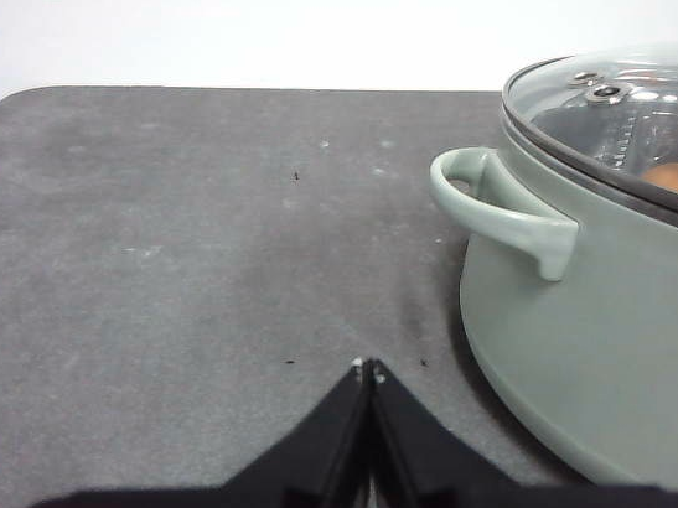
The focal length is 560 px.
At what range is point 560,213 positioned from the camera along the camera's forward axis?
19.5 cm

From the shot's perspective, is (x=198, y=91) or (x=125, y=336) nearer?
(x=125, y=336)

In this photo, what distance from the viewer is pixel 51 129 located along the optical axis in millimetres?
596

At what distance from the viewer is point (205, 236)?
41.6 cm

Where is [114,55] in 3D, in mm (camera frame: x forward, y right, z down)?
(709, -272, -242)

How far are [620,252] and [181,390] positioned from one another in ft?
0.699

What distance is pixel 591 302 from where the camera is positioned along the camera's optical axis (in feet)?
0.633

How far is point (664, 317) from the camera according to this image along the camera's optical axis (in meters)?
0.173

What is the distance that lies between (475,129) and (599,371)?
0.457 meters

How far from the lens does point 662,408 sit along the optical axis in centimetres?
18.3

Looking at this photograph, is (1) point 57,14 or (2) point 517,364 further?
(1) point 57,14

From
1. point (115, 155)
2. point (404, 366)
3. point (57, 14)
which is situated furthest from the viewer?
point (57, 14)

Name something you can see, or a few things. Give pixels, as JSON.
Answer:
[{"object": "seated glass lid", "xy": [657, 98]}]

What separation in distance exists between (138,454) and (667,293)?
22.3 centimetres

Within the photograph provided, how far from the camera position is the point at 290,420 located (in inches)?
10.62

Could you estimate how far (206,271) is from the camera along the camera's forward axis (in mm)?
376

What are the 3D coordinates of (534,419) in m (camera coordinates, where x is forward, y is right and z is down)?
(0.234, 0.083, 0.070)

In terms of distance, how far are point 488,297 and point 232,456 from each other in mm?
136
